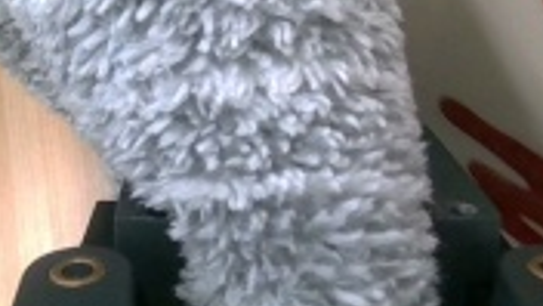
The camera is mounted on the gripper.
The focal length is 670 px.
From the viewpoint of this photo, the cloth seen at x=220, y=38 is 0.07 metres away.
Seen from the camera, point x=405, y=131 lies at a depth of 0.08 metres.
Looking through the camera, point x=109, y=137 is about 0.08 metres away.
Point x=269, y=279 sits 0.07 metres from the camera.
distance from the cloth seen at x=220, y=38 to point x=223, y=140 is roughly 0.01 metres
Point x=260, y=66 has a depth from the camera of 0.07 metres.
